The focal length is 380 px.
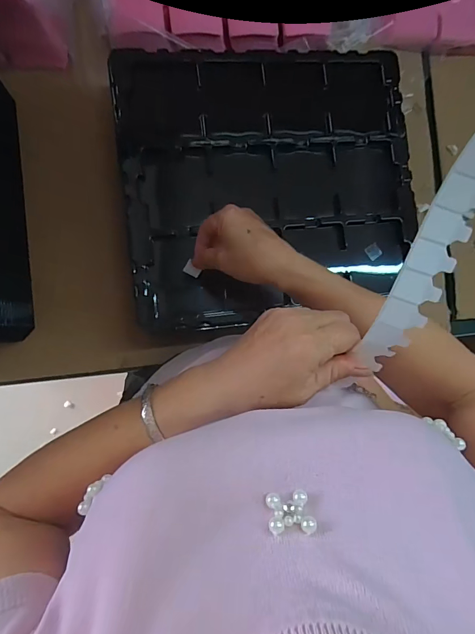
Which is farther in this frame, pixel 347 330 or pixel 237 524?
pixel 347 330

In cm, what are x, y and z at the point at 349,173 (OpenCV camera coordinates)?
(14.7, -18.8, 50.0)

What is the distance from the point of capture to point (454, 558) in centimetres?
16.7

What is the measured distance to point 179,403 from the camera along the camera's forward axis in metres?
0.29

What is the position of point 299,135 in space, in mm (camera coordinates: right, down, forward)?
(79, -232, 487)

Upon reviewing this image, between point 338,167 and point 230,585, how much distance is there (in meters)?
0.48

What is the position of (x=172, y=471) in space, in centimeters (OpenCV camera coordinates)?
(-3.7, 8.7, 21.4)

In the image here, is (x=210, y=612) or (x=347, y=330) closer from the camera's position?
(x=210, y=612)

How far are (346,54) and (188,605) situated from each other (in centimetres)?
60.9

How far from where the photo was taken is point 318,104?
1.621 feet

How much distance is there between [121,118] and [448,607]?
50.6 centimetres

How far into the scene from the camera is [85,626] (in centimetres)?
16.7

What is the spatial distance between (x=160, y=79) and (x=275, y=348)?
373 millimetres

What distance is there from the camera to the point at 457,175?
221 mm

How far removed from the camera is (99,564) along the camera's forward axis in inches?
7.31

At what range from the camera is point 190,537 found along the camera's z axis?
0.18 meters

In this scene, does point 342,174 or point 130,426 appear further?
point 342,174

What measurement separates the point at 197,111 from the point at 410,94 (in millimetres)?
387

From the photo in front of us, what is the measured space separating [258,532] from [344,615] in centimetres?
5.4

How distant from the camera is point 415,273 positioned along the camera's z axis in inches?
9.49

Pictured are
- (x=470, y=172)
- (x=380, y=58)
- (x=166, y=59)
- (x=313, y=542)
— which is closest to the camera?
(x=313, y=542)

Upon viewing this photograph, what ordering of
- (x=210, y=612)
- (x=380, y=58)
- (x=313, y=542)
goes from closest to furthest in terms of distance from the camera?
1. (x=210, y=612)
2. (x=313, y=542)
3. (x=380, y=58)

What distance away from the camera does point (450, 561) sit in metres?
0.17
